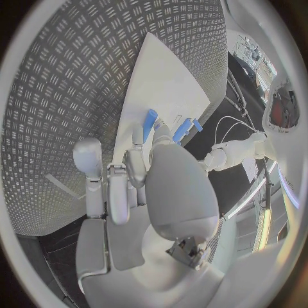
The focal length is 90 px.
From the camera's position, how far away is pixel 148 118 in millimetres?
121

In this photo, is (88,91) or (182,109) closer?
(88,91)

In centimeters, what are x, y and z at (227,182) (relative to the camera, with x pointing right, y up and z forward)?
(102.8, -32.0, 87.2)

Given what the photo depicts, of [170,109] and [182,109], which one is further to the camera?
[182,109]

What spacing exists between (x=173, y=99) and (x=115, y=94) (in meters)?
0.10

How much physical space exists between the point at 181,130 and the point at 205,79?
0.12 meters

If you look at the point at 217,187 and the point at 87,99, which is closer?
the point at 87,99

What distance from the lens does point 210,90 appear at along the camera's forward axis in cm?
21.9

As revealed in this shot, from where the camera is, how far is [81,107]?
0.198ft

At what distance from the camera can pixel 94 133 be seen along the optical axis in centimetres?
9.2

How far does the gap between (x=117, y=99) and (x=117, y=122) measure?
0.03m

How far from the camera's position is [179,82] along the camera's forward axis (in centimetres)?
11.3

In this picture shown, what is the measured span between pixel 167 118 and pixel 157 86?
0.264ft

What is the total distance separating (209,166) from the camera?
382mm

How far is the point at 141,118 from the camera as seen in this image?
0.402ft

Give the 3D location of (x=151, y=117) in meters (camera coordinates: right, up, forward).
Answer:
(0.001, 0.040, 0.118)

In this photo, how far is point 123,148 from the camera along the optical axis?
0.15 metres
